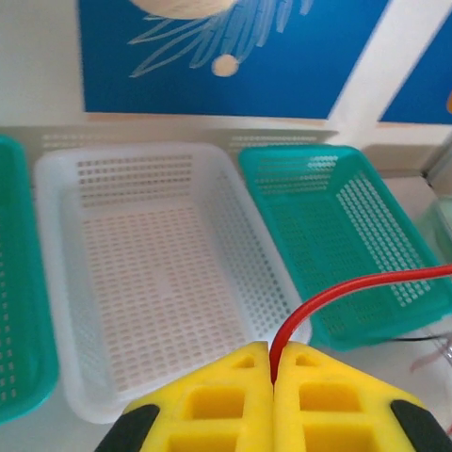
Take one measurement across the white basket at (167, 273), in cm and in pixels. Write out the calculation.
Physical size ≈ 26.6 cm
Opposite edges: (49, 292), (279, 256)
Size in pixels = sqrt((279 - 49)^2 + (292 - 256)^2) = 233 px
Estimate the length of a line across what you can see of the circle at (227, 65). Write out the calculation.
Physical size ≈ 3.8 cm
Opposite edges: (212, 65), (238, 65)
Size in pixels = 238 - 212 = 26 px
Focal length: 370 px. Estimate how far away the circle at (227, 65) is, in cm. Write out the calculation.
Depth = focal length * physical size / size in pixels = 370 * 3.8 / 26 = 54.1 cm
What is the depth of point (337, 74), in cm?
62.0
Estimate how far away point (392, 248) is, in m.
0.642
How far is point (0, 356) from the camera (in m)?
0.413
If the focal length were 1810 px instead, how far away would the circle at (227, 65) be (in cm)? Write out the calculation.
Depth = focal length * physical size / size in pixels = 1810 * 3.8 / 26 = 264.5 cm
